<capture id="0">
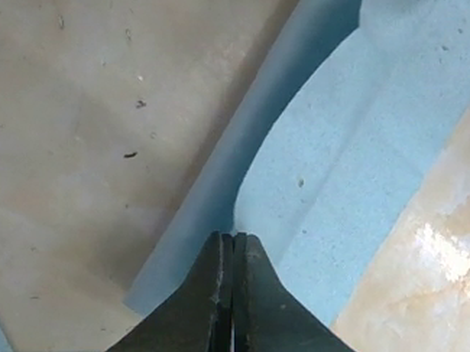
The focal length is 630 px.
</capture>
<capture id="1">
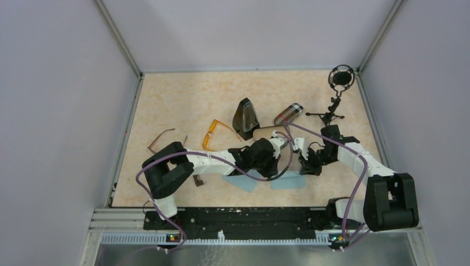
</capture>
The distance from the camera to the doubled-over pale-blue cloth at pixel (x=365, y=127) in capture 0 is 0.19 metres.
